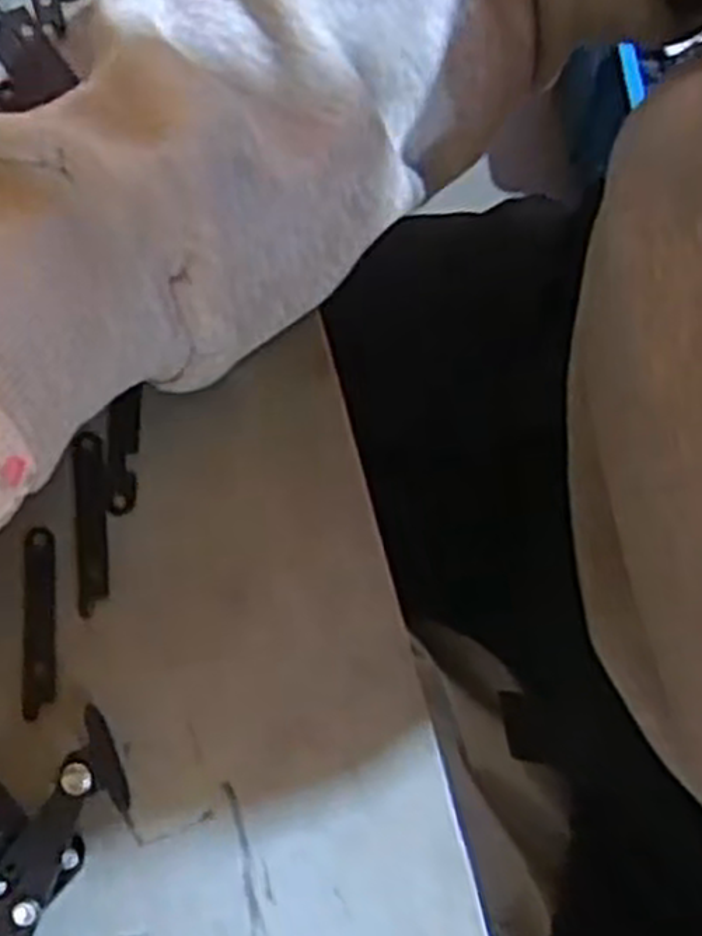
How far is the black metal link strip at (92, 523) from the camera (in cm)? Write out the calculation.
Edges: (84, 430), (92, 613)
Physical size ≈ 5.4 cm
Apparent size = √((92 - 84)² + (613 - 430)²) = 183 px
Focal length ≈ 1080 px
Depth = focal length × physical size / apparent size = 1080 × 5.4 / 183 = 31.9 cm
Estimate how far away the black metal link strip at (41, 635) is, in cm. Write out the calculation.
Edges: (38, 525), (37, 718)
Physical size ≈ 5.5 cm
Apparent size = √((38 - 37)² + (718 - 525)²) = 193 px
Depth = focal length × physical size / apparent size = 1080 × 5.5 / 193 = 30.8 cm
